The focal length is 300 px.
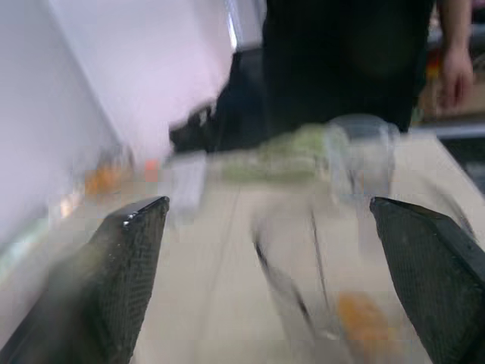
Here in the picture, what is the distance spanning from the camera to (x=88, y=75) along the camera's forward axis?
3.046ft

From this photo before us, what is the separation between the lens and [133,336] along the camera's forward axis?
6.9cm

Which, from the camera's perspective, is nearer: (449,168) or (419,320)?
(419,320)

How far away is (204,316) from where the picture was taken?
0.366 meters

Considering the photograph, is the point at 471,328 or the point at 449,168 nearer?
the point at 471,328

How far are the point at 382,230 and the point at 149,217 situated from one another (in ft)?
0.232

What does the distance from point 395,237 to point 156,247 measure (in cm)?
7.0

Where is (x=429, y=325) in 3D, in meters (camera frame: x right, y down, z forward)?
(0.045, 0.034, 0.071)

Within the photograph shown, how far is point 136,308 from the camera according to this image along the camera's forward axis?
71mm

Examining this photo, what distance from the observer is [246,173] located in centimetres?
59.9

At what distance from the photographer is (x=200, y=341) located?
1.112ft

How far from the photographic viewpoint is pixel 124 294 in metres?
0.064

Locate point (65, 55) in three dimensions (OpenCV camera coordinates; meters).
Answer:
(-0.520, -0.375, 0.868)

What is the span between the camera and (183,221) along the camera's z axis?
53.2cm

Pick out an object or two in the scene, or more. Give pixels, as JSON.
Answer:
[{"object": "person", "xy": [356, 53]}]

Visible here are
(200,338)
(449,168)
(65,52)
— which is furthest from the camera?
(65,52)

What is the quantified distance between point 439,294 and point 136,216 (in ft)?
0.245

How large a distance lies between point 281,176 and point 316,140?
0.314ft
